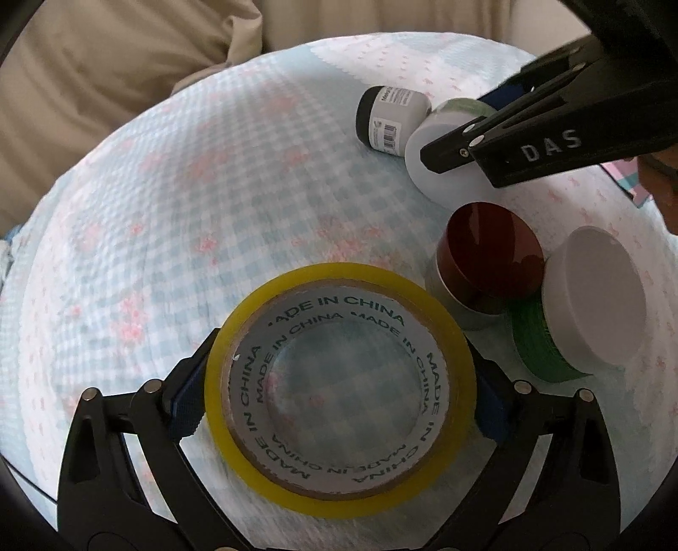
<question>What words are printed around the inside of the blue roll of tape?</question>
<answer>The roll of tape is yellow rather than blue, and the words printed inside it are "MADE IN CHINA".</answer>
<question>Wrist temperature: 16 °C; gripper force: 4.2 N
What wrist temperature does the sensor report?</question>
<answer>16 °C</answer>
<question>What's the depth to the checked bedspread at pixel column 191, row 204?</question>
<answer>7.8in</answer>
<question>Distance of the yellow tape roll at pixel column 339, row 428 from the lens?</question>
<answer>4.1in</answer>
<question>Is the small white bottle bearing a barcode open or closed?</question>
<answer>The bottle is closed with a black cap.</answer>
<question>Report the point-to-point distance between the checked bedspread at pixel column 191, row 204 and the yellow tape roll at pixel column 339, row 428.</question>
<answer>8.1in</answer>
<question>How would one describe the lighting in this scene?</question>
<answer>Soft and fairly even</answer>
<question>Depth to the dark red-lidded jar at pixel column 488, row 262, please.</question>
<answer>3.7in</answer>
